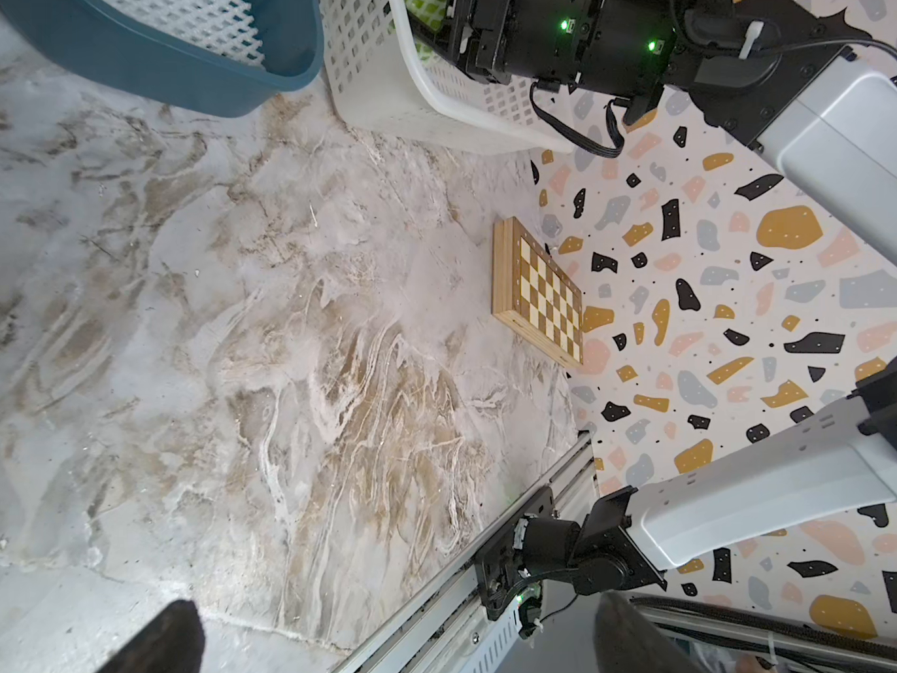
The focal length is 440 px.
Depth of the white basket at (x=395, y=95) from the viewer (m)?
0.312 metres
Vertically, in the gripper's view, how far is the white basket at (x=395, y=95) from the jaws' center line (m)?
0.109 metres up
